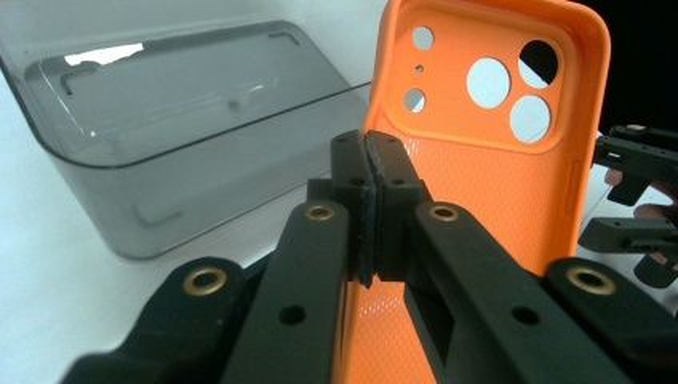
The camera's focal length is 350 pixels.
Check which of the spot at pixel column 373, row 172 and the phone case at column 494, row 160 is farther from the camera. Answer: Probably the phone case at column 494, row 160.
Along the viewing direction, how far away is the spot at pixel column 382, row 157 (metres)? Answer: 0.097 m, roughly.
For this image, is the spot at pixel column 464, row 263 less than 0.1 m away from the camera? Answer: Yes
camera to the spot at pixel column 378, row 348 distance pls
(Unit: metres) Answer: That's 0.125 m.
Compute the depth of the spot at pixel column 125, row 263 in camera coordinates. (Unit: metres) Answer: That's 0.188 m.
